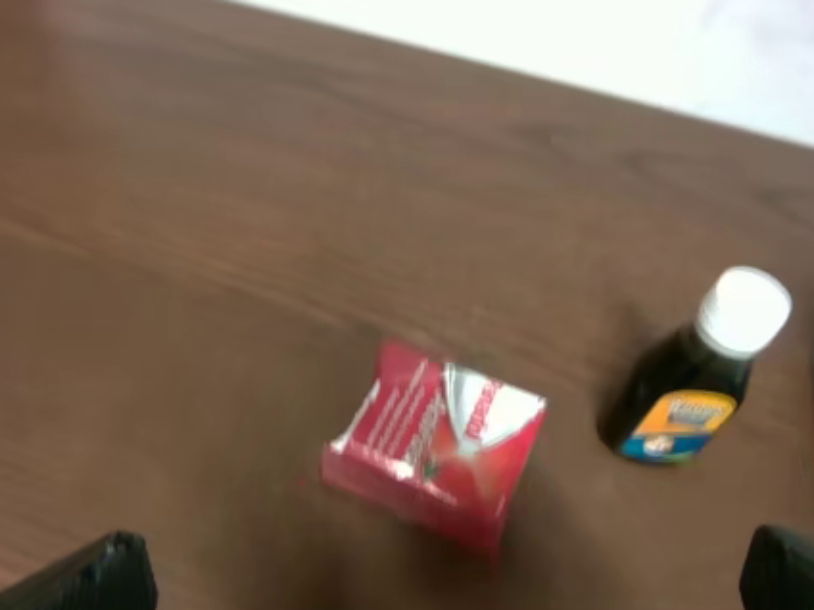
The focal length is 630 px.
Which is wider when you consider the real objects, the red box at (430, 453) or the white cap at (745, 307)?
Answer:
the red box
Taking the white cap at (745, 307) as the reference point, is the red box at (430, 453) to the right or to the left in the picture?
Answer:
left
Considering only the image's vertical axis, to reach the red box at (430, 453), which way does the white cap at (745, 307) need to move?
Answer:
down
